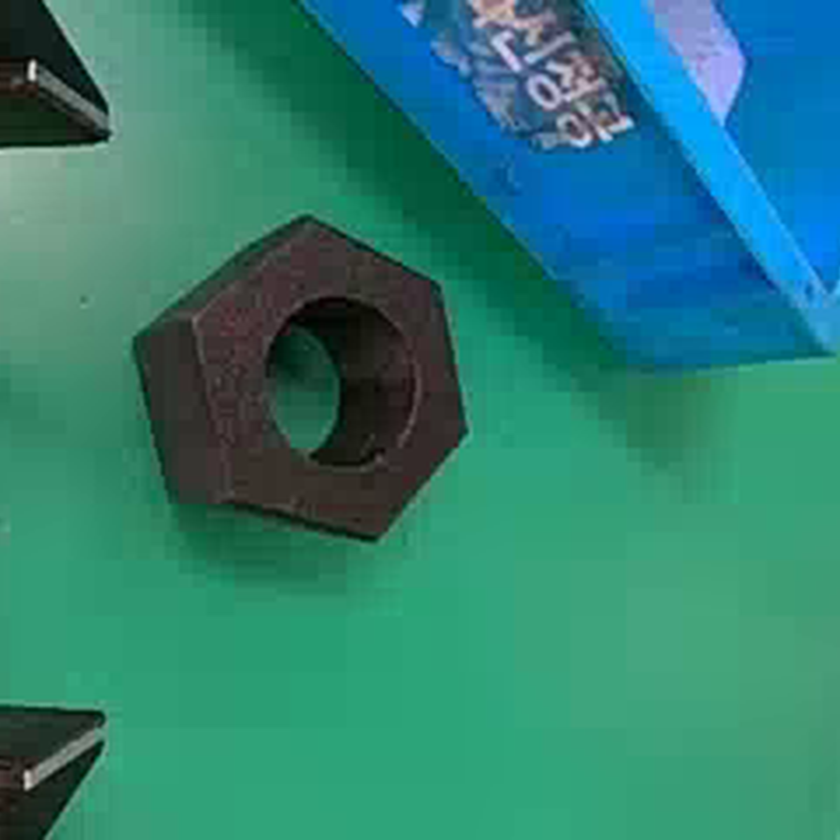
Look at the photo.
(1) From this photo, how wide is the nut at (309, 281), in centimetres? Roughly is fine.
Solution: 9 cm.
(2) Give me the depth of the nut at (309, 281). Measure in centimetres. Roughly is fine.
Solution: 21 cm.
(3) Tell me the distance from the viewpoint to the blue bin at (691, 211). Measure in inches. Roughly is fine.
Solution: 11 in.
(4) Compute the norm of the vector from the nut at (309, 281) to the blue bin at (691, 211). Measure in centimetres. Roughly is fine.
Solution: 15 cm.
